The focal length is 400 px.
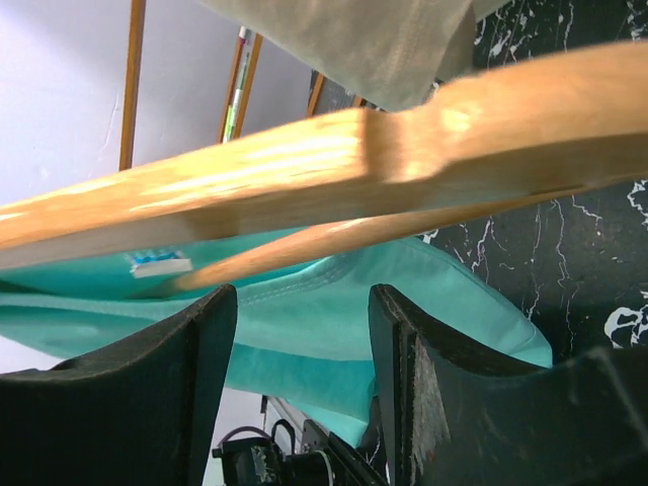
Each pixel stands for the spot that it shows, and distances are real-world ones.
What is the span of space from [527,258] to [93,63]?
2.313 ft

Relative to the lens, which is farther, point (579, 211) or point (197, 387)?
point (579, 211)

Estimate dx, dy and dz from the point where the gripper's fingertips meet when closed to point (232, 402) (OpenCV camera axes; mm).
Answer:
(-171, 285, 619)

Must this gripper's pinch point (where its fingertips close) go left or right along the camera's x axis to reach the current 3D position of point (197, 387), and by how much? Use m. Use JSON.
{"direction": "left", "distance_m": 0.024}

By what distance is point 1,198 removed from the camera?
1.993 feet

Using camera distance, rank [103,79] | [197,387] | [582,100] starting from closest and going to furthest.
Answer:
[582,100]
[197,387]
[103,79]

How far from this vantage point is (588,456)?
0.039 meters

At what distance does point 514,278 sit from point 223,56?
25.71 inches

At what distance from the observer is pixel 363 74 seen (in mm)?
185

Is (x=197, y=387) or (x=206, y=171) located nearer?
(x=206, y=171)

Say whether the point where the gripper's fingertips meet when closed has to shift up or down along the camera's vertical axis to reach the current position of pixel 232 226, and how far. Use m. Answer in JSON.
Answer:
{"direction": "up", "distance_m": 0.020}

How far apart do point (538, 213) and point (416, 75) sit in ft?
0.509

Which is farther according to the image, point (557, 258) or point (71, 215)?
point (557, 258)

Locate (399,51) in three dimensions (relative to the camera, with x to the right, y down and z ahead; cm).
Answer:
(3.2, -8.5, 17.2)

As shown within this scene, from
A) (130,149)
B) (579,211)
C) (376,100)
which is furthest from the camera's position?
(130,149)

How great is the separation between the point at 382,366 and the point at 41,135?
715mm

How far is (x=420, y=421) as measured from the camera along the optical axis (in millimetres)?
84

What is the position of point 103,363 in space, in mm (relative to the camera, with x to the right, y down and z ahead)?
(-41, 22, 73)

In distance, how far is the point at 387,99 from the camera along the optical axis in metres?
0.200

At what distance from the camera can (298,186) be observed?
57mm

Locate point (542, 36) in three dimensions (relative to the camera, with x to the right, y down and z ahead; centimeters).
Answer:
(16.0, -15.5, 29.0)

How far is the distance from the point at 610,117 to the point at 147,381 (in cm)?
7.8

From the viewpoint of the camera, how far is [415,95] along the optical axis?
19.2 centimetres

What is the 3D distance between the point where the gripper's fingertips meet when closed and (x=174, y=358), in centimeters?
7.0

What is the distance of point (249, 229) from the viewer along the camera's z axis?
76mm

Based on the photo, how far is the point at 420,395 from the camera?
84 millimetres
